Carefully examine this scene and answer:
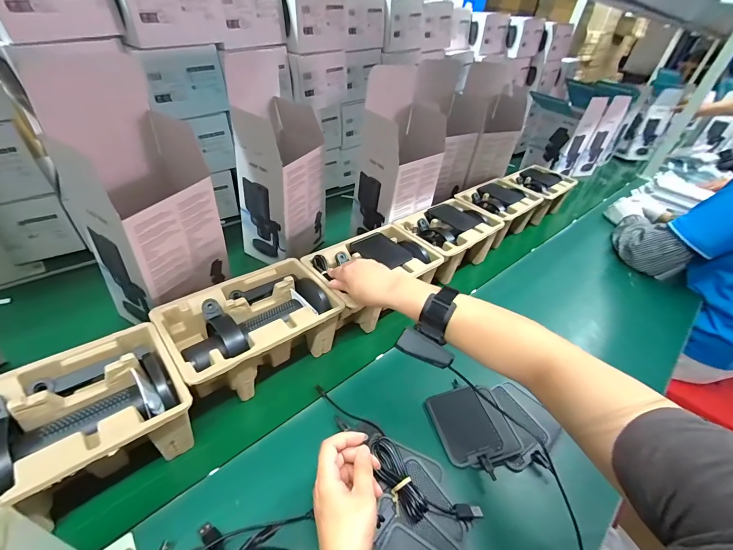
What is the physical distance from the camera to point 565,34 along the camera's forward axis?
131.7cm

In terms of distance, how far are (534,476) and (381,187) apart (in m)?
0.535

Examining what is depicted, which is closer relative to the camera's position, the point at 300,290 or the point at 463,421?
the point at 463,421

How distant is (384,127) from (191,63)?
1.224ft

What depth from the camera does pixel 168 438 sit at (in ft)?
1.250

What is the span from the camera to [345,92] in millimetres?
839

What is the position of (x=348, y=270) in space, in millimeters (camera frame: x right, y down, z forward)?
(-25, -6, 478)

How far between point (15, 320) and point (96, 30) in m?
0.490

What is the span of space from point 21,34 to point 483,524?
34.36 inches

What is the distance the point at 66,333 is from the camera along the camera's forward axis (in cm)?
64.8

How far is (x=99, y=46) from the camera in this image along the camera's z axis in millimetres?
518

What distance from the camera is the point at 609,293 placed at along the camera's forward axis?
864 mm

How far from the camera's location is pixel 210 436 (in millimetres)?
463

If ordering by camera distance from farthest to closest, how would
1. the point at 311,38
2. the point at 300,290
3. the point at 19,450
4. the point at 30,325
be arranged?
the point at 311,38
the point at 30,325
the point at 300,290
the point at 19,450

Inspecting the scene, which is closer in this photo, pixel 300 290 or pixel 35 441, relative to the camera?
pixel 35 441

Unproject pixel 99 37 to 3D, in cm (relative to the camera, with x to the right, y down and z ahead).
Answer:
(-41.0, -36.5, 51.7)

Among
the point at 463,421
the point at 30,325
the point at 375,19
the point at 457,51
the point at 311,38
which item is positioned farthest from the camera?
the point at 457,51

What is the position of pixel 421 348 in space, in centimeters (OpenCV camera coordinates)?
(6.8, 9.0, 41.6)

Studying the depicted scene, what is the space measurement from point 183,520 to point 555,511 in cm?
43.1

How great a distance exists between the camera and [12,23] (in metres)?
0.440

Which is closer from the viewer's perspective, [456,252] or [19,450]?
[19,450]

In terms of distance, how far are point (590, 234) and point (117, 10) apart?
116.2 cm

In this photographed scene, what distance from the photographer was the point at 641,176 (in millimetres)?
1421
